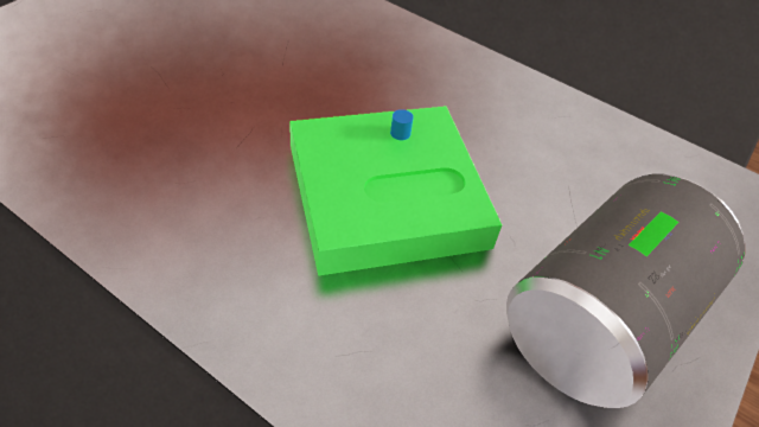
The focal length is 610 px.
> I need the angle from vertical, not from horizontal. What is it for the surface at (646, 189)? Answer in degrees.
55
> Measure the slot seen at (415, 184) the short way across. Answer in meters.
0.022
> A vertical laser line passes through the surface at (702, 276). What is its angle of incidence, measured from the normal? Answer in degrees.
43
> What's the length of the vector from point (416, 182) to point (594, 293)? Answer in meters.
0.140
